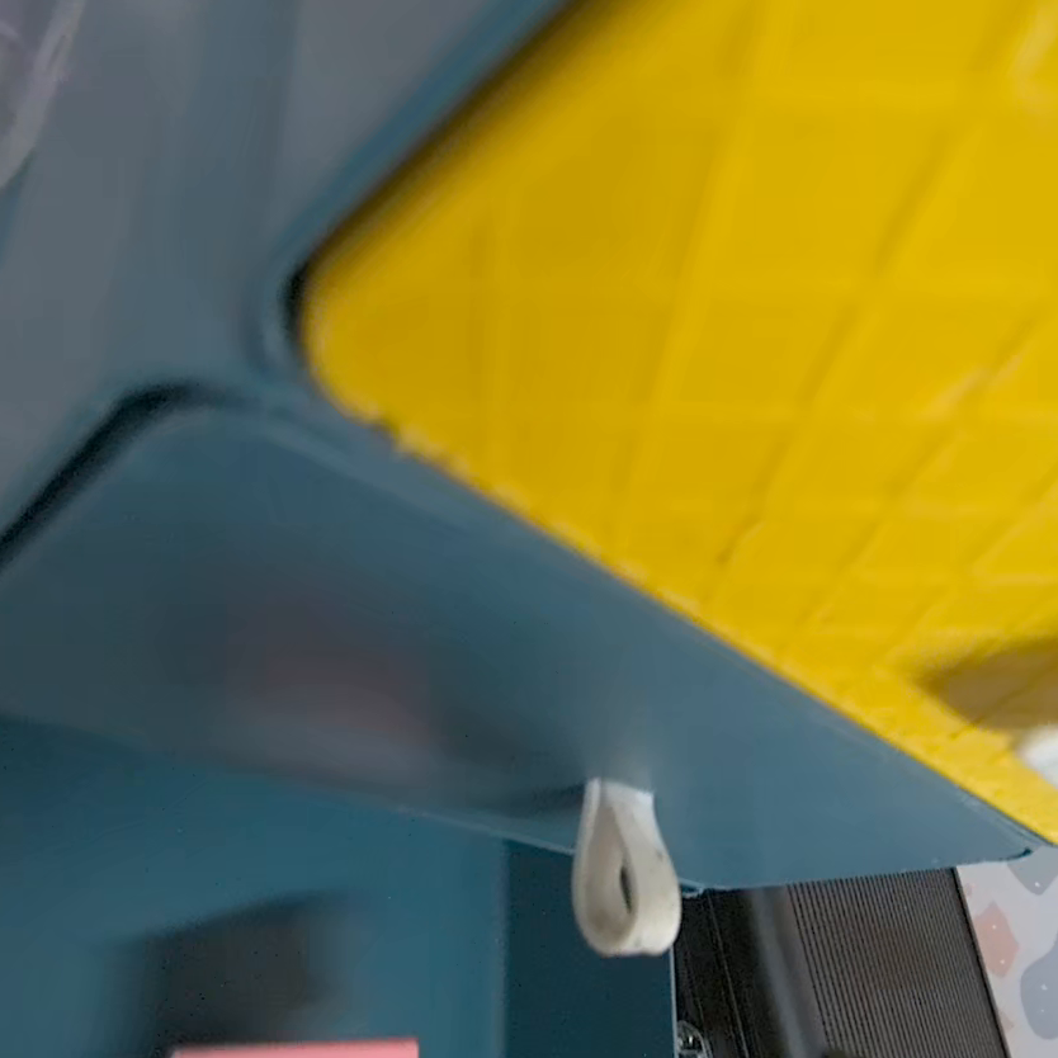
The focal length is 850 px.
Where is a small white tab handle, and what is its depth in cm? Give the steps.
Location: (624, 882)
Opposite edges: (574, 867), (672, 867)
Span in pixels = 672 − 574 = 98 px
Actual span ≈ 1.5 cm
Depth = focal length × actual span ÷ span in pixels = 850 × 1.5 ÷ 98 = 13.0 cm
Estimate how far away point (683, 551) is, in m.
0.067
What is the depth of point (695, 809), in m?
0.137
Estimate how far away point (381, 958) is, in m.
0.221
